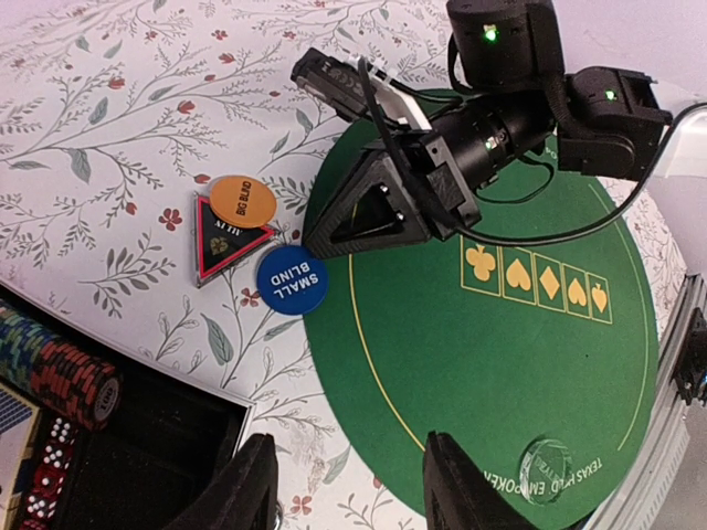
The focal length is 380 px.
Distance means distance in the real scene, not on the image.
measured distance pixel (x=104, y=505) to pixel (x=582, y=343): 42.2 cm
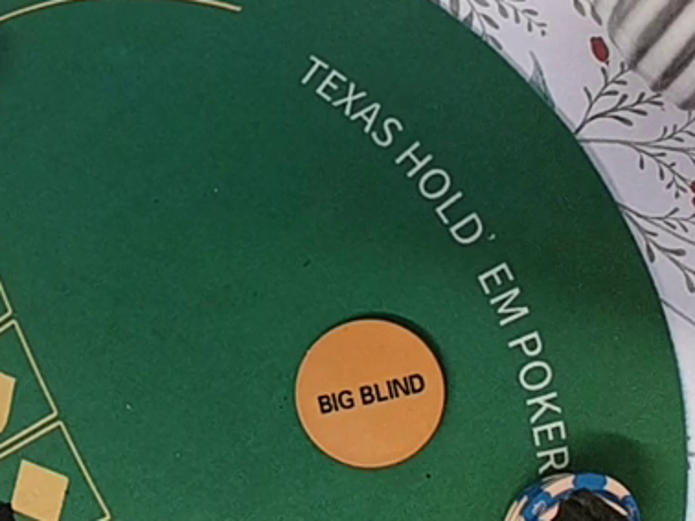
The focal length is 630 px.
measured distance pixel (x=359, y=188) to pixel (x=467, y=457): 9.6 cm
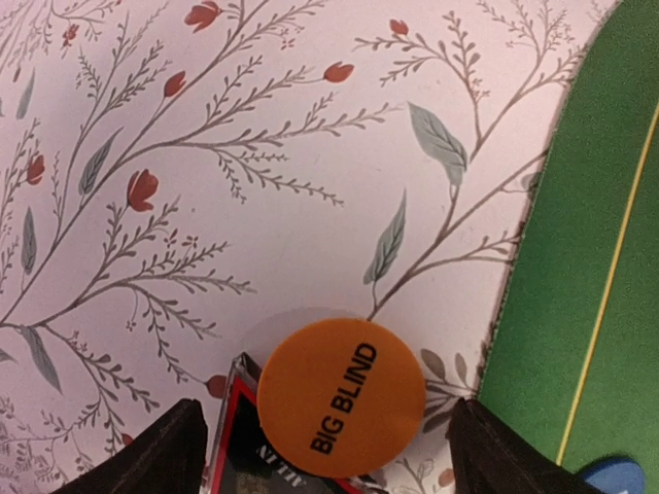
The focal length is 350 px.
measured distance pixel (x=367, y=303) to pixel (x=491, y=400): 5.1 cm
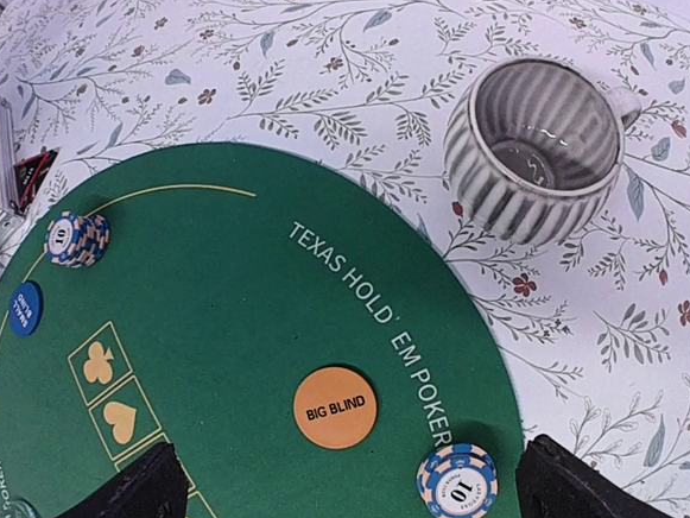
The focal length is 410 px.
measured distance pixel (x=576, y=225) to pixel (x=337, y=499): 20.3 cm
